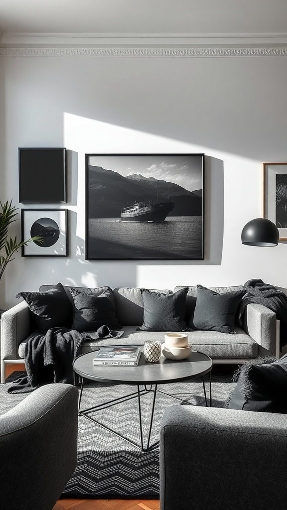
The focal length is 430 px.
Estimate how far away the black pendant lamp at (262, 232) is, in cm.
375.6
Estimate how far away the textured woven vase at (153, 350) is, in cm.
263.7
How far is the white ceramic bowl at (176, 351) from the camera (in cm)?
271.5
